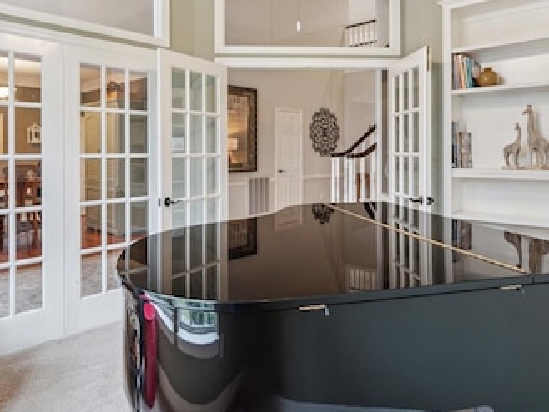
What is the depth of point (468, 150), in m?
3.497
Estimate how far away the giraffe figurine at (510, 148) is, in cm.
328.7
